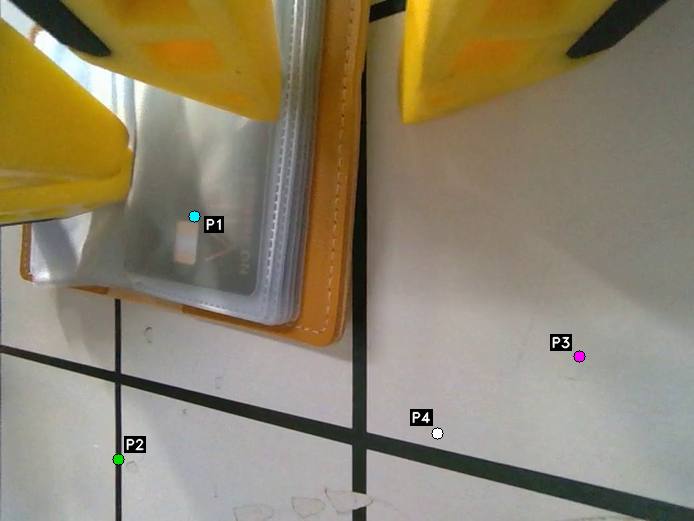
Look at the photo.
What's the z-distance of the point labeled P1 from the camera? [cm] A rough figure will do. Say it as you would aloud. eleven centimetres
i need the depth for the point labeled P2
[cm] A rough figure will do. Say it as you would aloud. fifteen centimetres
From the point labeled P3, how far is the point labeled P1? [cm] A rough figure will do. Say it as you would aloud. nine centimetres
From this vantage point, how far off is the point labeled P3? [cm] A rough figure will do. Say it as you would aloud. eight centimetres
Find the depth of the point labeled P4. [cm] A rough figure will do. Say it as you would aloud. nine centimetres
